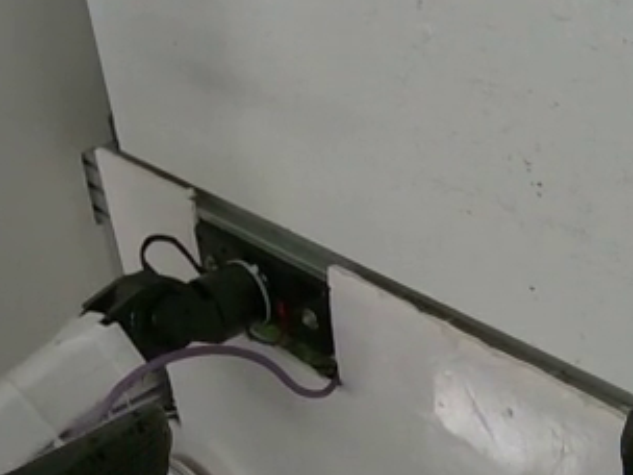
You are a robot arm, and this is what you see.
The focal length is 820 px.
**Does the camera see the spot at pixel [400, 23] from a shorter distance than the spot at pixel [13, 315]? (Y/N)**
Y

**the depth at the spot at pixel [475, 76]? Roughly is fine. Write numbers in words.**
Four hundred eighty-seven millimetres

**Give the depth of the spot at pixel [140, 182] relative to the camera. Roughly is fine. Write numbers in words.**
Eight hundred ninety-six millimetres

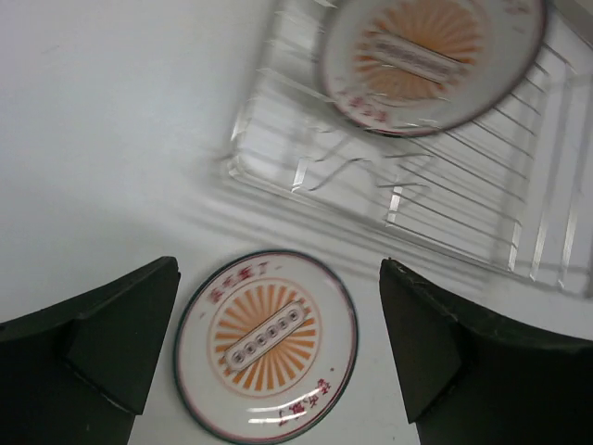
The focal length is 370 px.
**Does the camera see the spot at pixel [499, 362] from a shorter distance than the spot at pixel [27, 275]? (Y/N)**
Y

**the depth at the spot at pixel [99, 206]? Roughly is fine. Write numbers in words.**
Two hundred ninety-four millimetres

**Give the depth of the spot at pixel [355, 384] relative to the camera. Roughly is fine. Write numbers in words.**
Three hundred eighty-seven millimetres

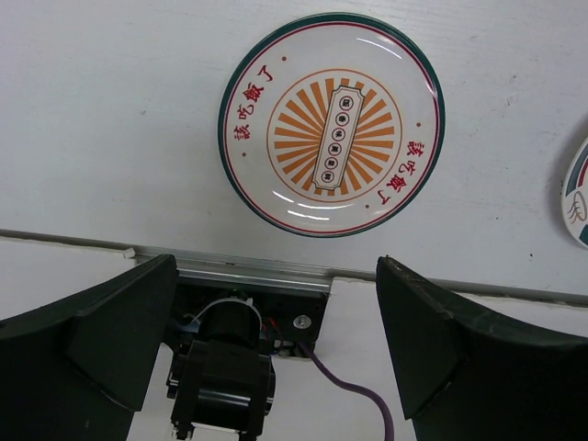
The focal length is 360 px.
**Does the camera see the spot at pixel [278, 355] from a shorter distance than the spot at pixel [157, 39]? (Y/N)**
N

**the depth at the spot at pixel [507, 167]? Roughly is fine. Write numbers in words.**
Three hundred twenty-five millimetres

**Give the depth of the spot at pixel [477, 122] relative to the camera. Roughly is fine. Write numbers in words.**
Three hundred six millimetres

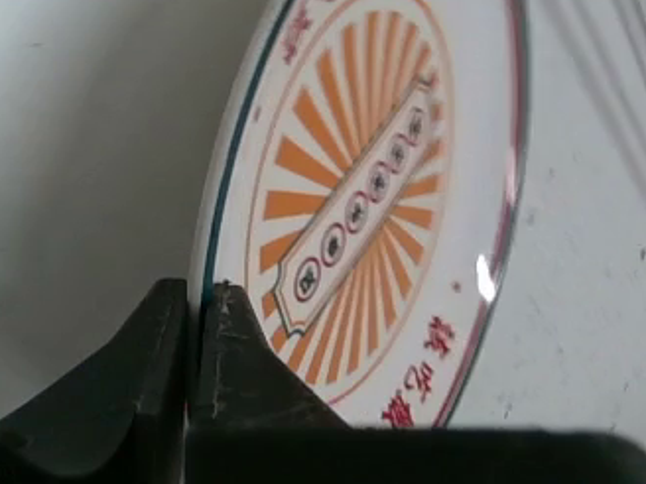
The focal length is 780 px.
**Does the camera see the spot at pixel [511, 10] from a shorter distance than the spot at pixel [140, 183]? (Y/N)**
N

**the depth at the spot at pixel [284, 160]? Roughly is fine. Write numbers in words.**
One hundred seventy-four millimetres

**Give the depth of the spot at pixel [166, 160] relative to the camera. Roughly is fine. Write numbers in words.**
One hundred seventy-nine millimetres

